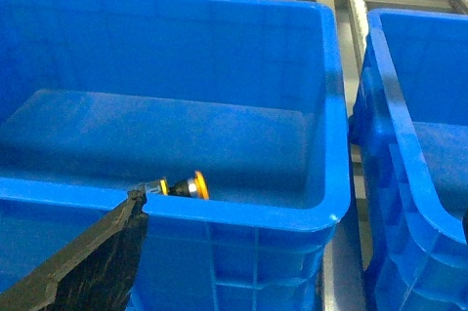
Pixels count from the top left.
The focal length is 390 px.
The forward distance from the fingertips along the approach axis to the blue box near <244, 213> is 0.087 metres.
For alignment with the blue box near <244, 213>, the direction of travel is left.
